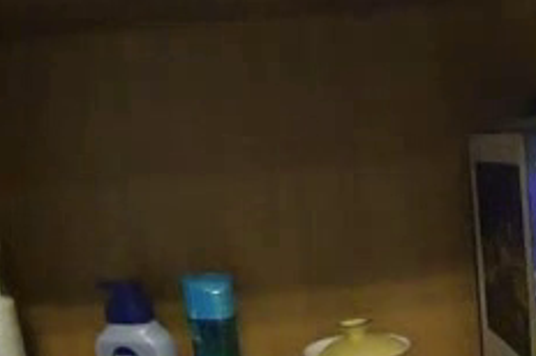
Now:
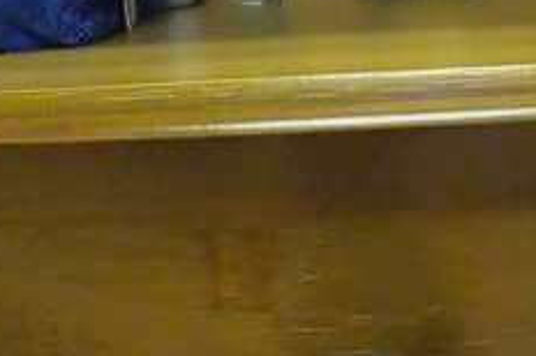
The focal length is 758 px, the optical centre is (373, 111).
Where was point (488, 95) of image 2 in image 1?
out of view
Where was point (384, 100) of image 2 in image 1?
out of view
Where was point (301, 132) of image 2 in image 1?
out of view
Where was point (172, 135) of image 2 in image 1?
out of view
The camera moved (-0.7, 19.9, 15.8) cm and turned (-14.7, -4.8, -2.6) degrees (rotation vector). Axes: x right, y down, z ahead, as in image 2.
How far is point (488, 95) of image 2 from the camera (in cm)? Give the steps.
Match in image 1: out of view, so can't triangulate
Depth by eye ≈ 15.3 cm
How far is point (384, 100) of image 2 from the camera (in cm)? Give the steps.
Match in image 1: out of view, so can't triangulate
Depth by eye ≈ 15.2 cm
